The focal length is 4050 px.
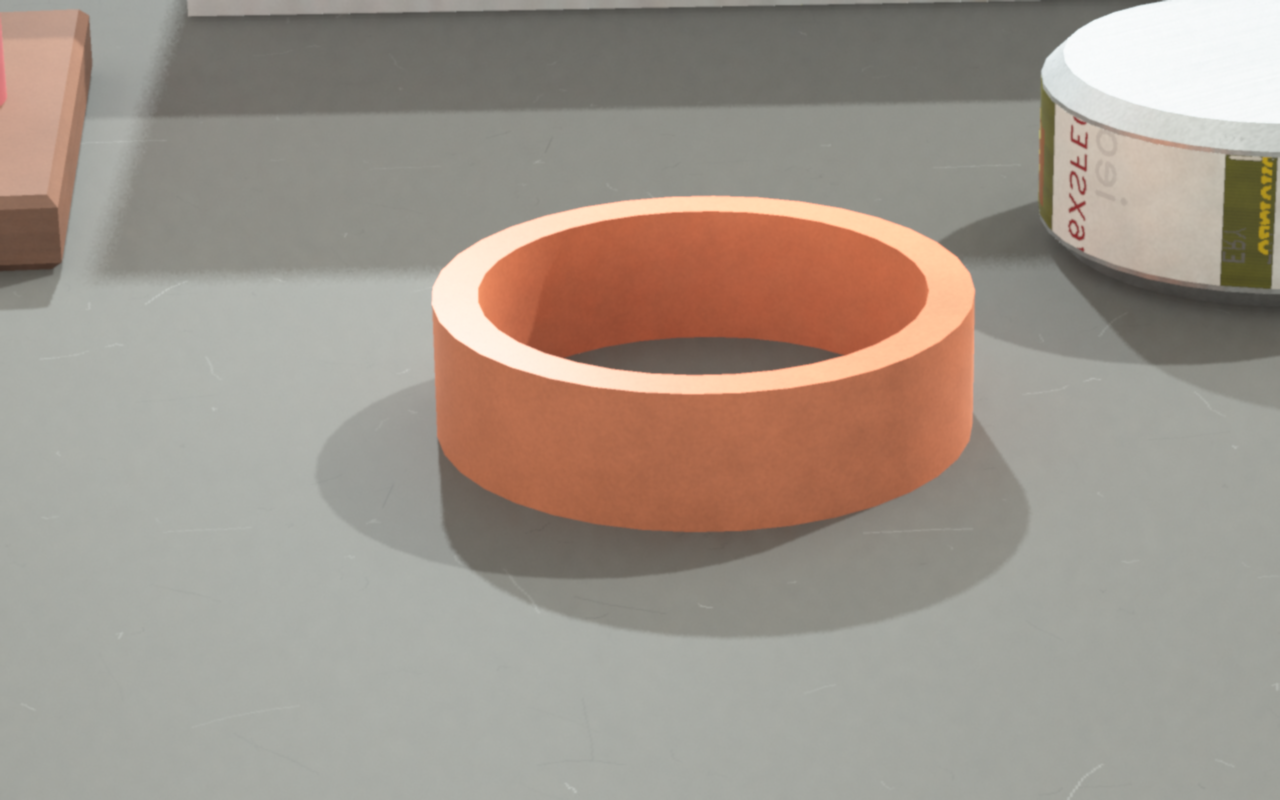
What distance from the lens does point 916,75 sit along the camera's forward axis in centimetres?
86.1

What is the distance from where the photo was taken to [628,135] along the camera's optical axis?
2.717ft

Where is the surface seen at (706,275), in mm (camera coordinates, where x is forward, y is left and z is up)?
(721, -12, 22)

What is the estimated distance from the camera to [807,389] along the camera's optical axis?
643 millimetres

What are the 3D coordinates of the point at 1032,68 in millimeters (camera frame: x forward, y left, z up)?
(864, -84, 71)

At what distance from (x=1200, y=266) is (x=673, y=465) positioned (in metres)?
0.13

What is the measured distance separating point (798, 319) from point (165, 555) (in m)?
0.13

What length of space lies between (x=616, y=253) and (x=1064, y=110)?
0.09 m

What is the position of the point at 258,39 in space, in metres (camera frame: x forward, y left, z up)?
(0.891, 0.084, 0.079)

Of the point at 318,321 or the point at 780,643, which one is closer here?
the point at 780,643

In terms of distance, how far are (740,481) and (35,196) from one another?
178 mm

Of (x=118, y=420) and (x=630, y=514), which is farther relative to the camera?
(x=118, y=420)

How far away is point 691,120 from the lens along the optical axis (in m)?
0.84

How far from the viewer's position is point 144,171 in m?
0.81

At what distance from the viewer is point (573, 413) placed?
64.7cm

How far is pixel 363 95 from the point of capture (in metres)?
0.85

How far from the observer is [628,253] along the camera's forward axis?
71.7cm

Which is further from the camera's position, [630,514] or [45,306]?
[45,306]

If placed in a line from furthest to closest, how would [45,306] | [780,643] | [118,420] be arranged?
1. [45,306]
2. [118,420]
3. [780,643]

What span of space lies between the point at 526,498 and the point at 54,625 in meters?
0.08

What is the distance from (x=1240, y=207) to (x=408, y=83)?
0.695 ft

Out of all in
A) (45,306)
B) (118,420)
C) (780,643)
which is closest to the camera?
(780,643)

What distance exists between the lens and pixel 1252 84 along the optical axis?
0.74m
